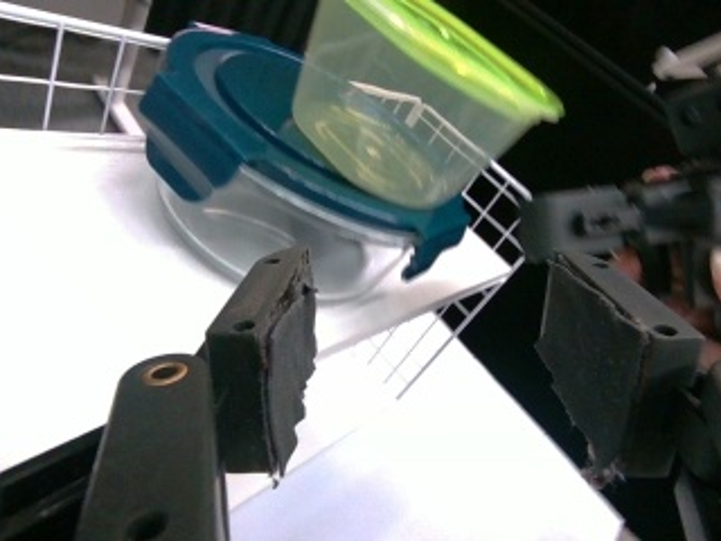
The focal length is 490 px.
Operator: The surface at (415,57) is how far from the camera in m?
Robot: 0.151
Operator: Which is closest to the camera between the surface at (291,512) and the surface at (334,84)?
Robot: surface at (334,84)
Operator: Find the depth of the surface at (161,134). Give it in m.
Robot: 0.175
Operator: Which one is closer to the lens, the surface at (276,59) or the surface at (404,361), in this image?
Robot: surface at (276,59)
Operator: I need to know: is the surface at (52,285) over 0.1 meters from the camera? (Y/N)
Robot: Y
